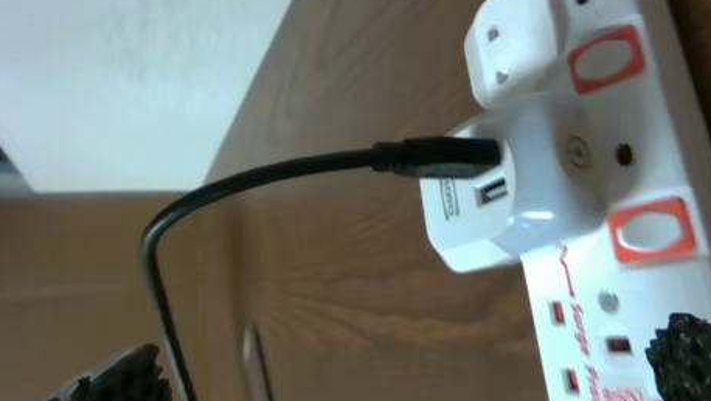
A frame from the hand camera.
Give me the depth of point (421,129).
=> approximately 11.6in
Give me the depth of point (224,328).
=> approximately 36.7in
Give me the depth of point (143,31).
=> approximately 23.0in
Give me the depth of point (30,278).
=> approximately 44.1in
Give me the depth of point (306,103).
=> approximately 19.4in
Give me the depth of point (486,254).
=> approximately 6.2in
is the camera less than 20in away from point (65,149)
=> no
